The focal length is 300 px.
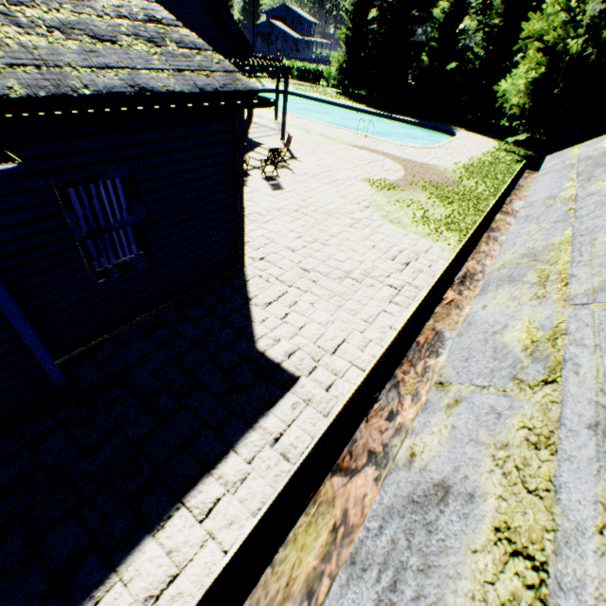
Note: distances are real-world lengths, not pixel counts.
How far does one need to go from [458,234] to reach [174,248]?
8.74m

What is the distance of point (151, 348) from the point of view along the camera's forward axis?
510 centimetres

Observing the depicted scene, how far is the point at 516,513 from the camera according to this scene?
522 mm

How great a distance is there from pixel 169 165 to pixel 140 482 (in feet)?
14.5

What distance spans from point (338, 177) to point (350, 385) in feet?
33.9

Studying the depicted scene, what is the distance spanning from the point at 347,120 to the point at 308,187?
22.8 metres

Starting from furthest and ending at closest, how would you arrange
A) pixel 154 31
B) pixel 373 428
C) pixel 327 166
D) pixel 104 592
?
pixel 327 166 > pixel 154 31 > pixel 104 592 > pixel 373 428

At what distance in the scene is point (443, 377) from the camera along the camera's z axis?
2.98 ft

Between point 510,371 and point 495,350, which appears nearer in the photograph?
point 510,371

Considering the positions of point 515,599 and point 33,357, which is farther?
point 33,357

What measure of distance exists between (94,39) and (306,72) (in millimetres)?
45845

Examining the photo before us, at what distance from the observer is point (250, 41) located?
7094 cm

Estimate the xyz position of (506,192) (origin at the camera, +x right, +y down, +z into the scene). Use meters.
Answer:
(1.96, -1.07, 2.93)

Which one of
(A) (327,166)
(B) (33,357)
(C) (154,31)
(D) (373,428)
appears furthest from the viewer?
(A) (327,166)

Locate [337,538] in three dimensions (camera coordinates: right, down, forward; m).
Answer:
(0.09, 0.60, 0.77)

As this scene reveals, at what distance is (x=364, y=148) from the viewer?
56.3 ft

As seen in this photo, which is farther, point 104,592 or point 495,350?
point 104,592

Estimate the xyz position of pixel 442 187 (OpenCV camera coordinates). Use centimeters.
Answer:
(617, -513, 1339)

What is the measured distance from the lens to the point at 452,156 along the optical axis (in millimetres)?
18047

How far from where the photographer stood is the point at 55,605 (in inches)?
110

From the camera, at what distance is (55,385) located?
4.24 metres

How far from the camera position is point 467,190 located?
43.9 feet

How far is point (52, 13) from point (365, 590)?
17.9 ft
